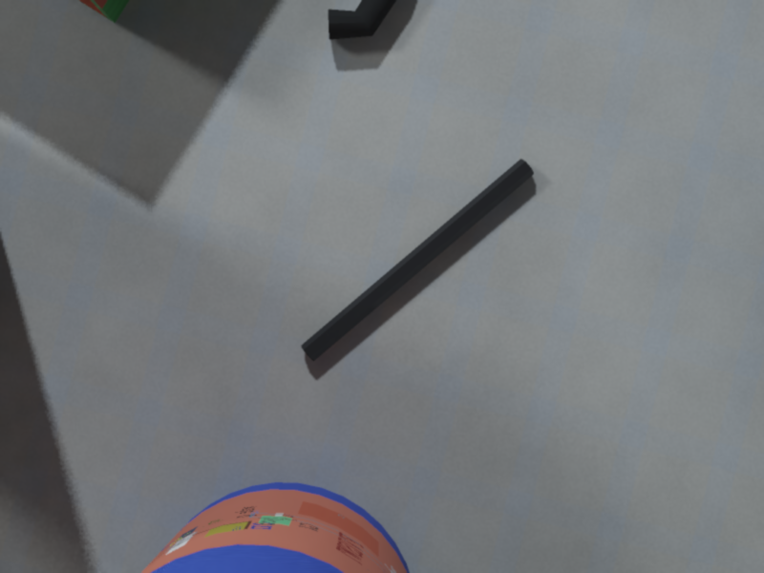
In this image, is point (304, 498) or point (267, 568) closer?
point (267, 568)

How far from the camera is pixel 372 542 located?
313mm

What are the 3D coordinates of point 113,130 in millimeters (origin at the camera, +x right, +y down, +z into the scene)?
(-62, -36, 354)

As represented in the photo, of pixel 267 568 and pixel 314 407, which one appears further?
pixel 314 407

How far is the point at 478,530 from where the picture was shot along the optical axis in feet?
1.155

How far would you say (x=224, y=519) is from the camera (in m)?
0.296

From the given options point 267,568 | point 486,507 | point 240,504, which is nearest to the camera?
point 267,568

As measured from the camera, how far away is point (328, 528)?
29.5 cm

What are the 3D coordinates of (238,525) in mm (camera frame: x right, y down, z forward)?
(-27, 44, 282)

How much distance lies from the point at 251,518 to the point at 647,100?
0.138m

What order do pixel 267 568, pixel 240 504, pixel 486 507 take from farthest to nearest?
pixel 486 507 → pixel 240 504 → pixel 267 568

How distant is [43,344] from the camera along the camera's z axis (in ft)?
1.157

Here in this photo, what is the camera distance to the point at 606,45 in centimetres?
35.4

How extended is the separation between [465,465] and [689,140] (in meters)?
0.091

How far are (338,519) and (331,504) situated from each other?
0.019m

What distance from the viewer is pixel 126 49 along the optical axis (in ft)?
1.161

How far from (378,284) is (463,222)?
0.024 meters

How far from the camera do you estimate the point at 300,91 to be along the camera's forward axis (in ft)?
1.161

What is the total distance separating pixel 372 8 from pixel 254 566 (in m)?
0.152

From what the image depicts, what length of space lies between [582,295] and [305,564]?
12.8 cm

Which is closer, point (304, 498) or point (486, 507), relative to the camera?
point (304, 498)

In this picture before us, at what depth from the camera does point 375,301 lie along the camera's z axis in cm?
34.9

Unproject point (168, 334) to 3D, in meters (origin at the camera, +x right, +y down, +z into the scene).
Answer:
(-0.049, 0.011, 0.353)
